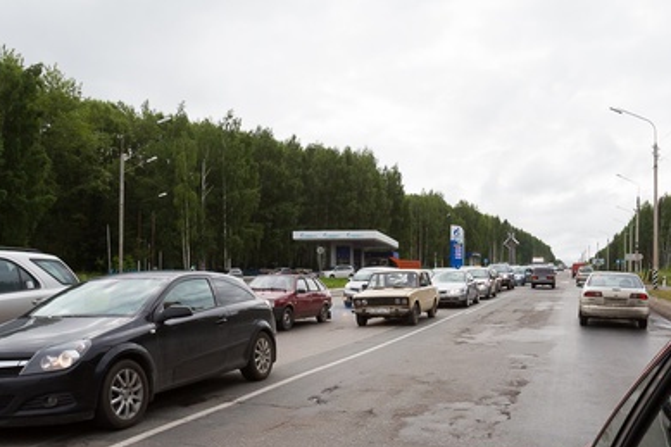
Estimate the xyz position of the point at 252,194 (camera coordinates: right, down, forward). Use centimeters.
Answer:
(-780, -264, 6290)

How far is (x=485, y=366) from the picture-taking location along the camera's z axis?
9817 millimetres

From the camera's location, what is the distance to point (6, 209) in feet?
143

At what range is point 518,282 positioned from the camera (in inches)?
2299

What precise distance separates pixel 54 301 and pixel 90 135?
189 feet

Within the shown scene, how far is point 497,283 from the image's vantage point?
38304 mm

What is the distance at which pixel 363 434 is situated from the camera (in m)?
5.86

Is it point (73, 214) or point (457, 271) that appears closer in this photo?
point (457, 271)

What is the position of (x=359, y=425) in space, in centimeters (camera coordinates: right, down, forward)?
(25, 203, 619)

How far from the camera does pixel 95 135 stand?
62.2 metres

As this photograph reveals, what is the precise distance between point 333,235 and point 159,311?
210 feet

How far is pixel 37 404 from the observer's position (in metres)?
5.71

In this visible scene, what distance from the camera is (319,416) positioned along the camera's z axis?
659cm

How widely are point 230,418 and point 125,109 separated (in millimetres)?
69980

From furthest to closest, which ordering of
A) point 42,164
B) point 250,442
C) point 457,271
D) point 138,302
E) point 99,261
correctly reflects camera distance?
1. point 99,261
2. point 42,164
3. point 457,271
4. point 138,302
5. point 250,442

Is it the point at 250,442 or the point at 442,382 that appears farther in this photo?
the point at 442,382

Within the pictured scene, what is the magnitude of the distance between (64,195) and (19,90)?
15.0 m

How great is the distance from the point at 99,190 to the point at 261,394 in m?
58.0

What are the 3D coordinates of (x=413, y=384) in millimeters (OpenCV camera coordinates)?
(1067, 2194, 8398)

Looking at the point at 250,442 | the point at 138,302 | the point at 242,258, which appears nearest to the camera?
the point at 250,442

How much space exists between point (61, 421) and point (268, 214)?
6883cm

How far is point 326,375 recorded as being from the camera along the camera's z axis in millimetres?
9185

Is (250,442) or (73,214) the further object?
(73,214)
